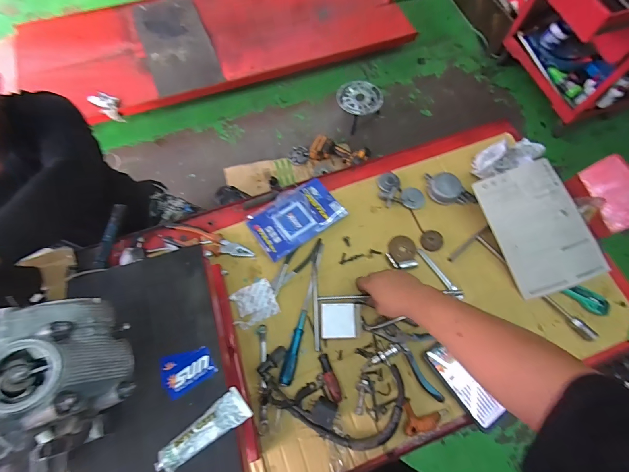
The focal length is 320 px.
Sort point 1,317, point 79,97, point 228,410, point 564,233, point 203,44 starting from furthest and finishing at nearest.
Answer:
point 203,44, point 79,97, point 564,233, point 228,410, point 1,317

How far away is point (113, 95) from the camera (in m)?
1.55

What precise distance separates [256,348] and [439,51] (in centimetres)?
202.9

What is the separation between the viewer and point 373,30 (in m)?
1.75

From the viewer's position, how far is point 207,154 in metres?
1.63

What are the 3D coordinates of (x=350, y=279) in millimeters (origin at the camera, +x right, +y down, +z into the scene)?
(78, 94, 692)

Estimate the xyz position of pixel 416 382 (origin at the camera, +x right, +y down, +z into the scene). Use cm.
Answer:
(19.5, 28.0, 60.8)

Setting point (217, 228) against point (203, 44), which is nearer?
point (217, 228)

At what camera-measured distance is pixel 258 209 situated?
0.75 meters

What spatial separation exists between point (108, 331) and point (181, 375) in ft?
0.58

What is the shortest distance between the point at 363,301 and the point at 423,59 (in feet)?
6.11

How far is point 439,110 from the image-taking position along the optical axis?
1.71 meters

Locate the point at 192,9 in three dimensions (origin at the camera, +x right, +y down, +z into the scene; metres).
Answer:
(-0.669, -1.243, 1.747)

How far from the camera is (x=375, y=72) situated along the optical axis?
73.17 inches

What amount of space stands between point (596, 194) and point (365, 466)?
798mm

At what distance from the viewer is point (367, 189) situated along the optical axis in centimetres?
76.0

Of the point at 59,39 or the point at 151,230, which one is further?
the point at 59,39

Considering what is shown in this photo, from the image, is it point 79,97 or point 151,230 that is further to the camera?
point 79,97

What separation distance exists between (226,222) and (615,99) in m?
1.88

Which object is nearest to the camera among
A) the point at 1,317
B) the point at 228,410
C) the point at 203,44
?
the point at 1,317

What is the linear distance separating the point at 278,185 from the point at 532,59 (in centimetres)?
147.9

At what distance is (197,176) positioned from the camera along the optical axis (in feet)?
5.16

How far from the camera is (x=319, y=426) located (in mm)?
566
